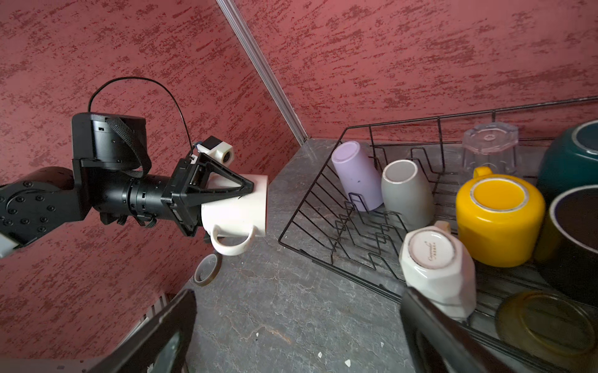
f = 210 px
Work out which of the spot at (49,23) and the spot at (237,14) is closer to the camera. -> the spot at (49,23)
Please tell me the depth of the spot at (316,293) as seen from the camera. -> Close to 42.3 cm.
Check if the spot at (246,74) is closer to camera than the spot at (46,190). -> No.
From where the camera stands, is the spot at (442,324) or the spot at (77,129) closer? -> The spot at (442,324) is the nearer one.
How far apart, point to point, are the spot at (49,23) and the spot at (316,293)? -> Approximately 77.8 cm.
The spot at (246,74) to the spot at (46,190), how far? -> Around 62.9 cm, point to point.
